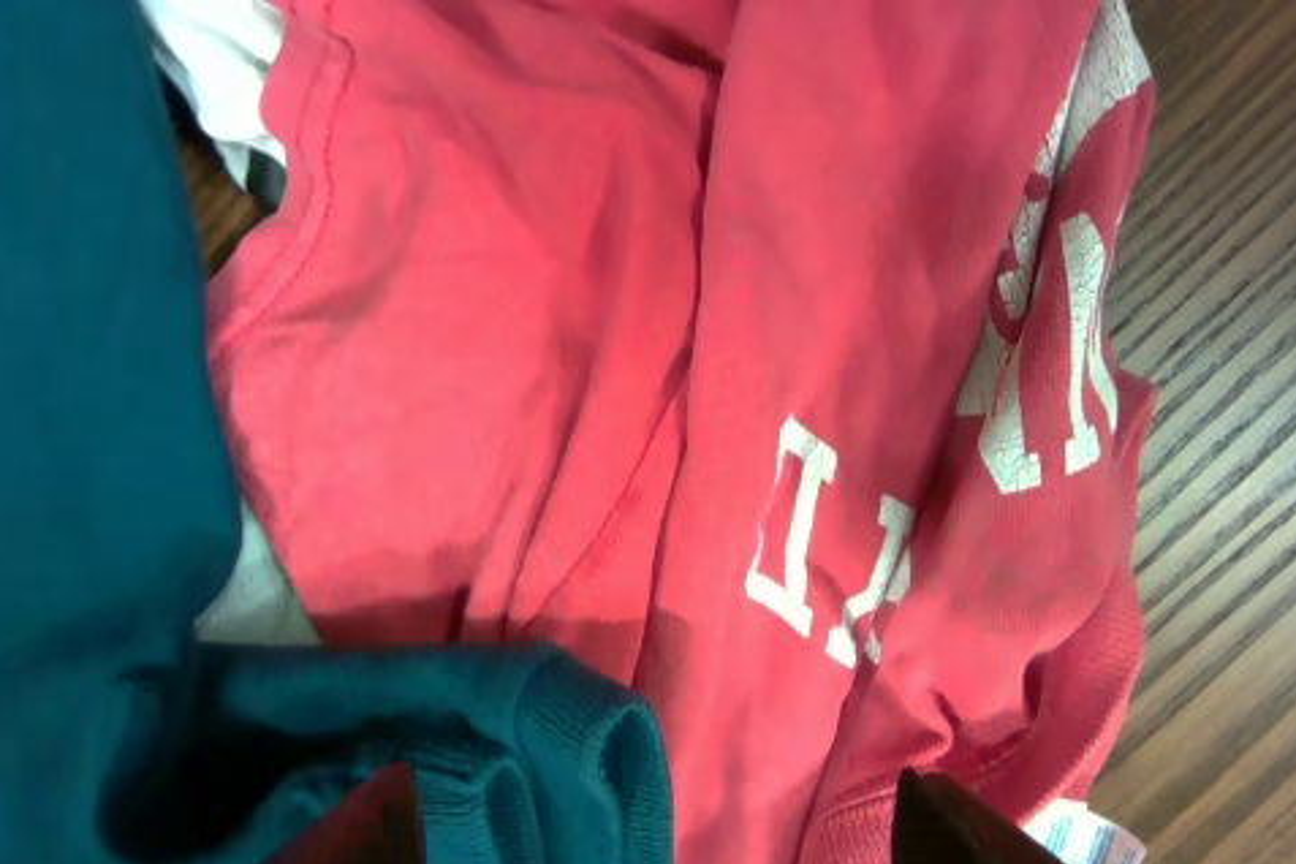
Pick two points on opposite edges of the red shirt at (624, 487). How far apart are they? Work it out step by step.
Physical size ≈ 17.4 cm
Endpoints: (248, 487), (1134, 487)
Size in the image = 1134 - 248 = 886 px
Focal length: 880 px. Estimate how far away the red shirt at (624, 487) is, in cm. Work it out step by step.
Depth = focal length × physical size / size in the image = 880 × 17.4 / 886 = 17.3 cm
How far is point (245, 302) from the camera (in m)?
0.17
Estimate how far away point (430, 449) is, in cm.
17.6
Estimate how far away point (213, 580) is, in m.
0.18
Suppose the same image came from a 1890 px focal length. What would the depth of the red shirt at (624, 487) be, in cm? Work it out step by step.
Depth = focal length × physical size / size in the image = 1890 × 17.4 / 886 = 37.1 cm
